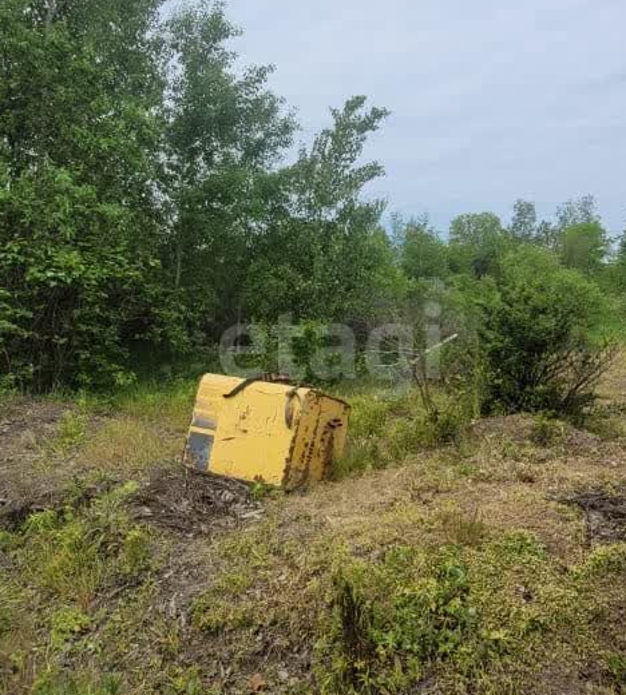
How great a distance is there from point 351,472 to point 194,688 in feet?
6.68

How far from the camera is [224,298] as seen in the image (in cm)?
992

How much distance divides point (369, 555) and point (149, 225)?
742 centimetres

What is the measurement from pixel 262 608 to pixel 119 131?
701 centimetres

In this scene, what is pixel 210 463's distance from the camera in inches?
157

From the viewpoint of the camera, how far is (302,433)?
3770mm

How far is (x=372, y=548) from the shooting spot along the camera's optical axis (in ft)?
8.47

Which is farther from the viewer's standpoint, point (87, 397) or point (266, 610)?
point (87, 397)

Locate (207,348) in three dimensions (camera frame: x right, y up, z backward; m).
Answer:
(-1.70, -0.01, -9.79)

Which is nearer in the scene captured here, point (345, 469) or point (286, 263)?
point (345, 469)

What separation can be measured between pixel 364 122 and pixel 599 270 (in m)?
14.8

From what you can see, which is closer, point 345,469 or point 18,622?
point 18,622

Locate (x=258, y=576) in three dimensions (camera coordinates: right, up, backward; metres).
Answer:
(-0.23, -0.99, -2.58)

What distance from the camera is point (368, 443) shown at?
4445 millimetres

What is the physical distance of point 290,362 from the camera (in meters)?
8.54

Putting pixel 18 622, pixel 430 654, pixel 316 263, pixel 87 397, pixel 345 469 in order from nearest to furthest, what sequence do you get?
1. pixel 430 654
2. pixel 18 622
3. pixel 345 469
4. pixel 87 397
5. pixel 316 263

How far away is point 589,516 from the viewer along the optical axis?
270 centimetres

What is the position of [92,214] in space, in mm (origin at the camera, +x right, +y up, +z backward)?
(-2746, 1663, -7587)

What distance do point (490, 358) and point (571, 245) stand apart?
69.2 ft

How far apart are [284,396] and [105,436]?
240 centimetres

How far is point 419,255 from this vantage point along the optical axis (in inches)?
670

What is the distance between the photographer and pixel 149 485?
12.2ft

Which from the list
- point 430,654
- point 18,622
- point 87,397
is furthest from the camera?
point 87,397
